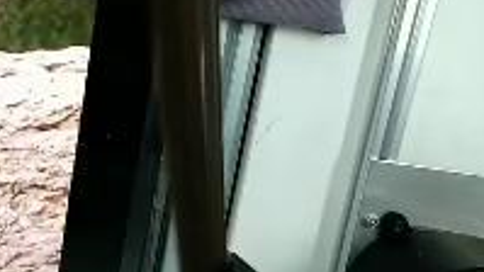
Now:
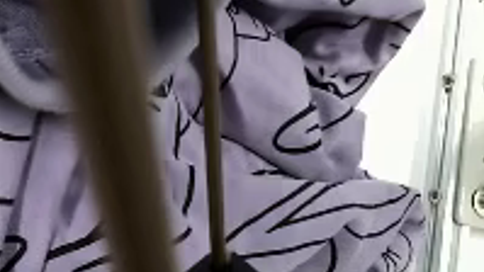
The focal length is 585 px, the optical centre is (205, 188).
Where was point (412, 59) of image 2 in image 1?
out of view
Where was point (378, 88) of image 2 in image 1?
out of view
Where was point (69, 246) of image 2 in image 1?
out of view
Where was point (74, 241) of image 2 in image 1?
out of view
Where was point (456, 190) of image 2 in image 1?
out of view
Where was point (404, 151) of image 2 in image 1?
out of view
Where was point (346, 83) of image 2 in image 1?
out of view
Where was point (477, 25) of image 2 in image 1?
out of view
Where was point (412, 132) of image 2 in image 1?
out of view
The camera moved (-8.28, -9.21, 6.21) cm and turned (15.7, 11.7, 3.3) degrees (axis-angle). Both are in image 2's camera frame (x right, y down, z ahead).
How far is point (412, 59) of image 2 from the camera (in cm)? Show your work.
Same point in image 1: out of view, so can't triangulate
Estimated depth ≈ 32.4 cm
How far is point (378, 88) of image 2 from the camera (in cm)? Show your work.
Same point in image 1: out of view, so can't triangulate
Estimated depth ≈ 31.6 cm
